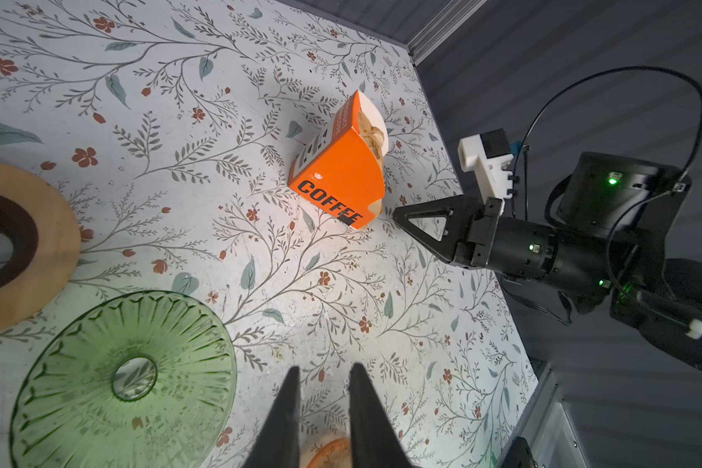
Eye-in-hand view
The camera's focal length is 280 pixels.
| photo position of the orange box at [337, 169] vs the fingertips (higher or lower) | Higher. |
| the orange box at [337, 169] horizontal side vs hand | Right. |
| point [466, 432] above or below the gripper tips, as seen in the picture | Below. |
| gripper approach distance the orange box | 0.22 meters. |
